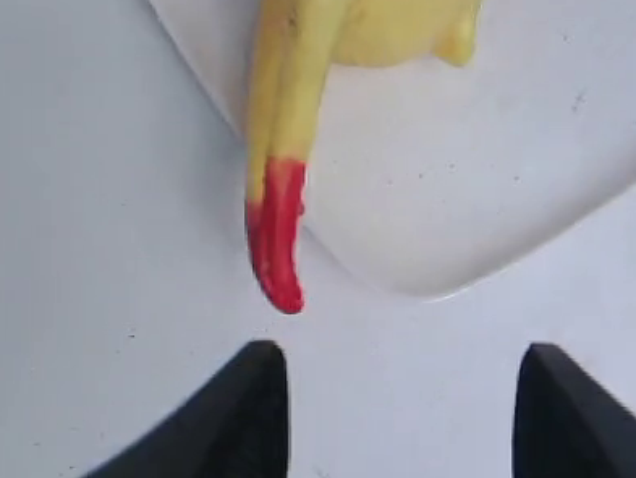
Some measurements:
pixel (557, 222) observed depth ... 32 cm
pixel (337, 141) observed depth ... 34 cm
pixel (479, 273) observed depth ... 33 cm
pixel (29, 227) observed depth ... 36 cm
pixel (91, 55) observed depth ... 36 cm
